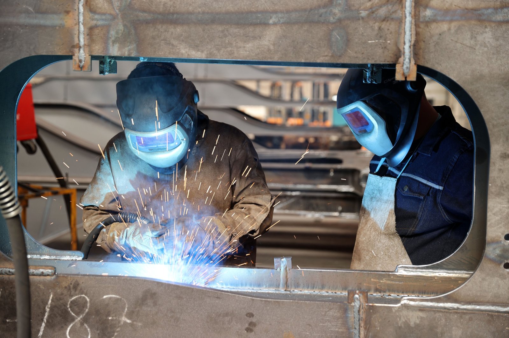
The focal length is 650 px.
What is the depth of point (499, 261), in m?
1.367
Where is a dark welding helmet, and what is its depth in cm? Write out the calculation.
Position in the image: (381, 112)
Endpoints: (352, 68), (408, 151)
Size in pixels = √((408 - 352)² + (151 - 68)²) = 100 px
True size ≈ 30.2 cm
Distance = focal length × true size / size in pixels = 650 × 30.2 / 100 = 196.3 cm
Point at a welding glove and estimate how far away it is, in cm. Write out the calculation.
Position in the image: (197, 236)
Endpoints: (165, 235), (229, 238)
Size in pixels = √((229 - 165)² + (238 - 235)²) = 64 px
True size ≈ 19.1 cm
Distance = focal length × true size / size in pixels = 650 × 19.1 / 64 = 194.0 cm
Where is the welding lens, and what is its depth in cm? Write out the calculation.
Position in the image: (155, 140)
Endpoints: (129, 141), (179, 139)
Size in pixels = √((179 - 129)² + (141 - 139)²) = 50 px
True size ≈ 14.7 cm
Distance = focal length × true size / size in pixels = 650 × 14.7 / 50 = 191.1 cm
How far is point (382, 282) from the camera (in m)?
1.468
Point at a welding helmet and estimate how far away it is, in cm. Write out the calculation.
Position in the image: (158, 116)
Endpoints: (147, 62), (171, 165)
Size in pixels = √((171 - 147)² + (165 - 62)²) = 106 px
True size ≈ 31.3 cm
Distance = focal length × true size / size in pixels = 650 × 31.3 / 106 = 191.9 cm
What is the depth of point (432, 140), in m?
1.957
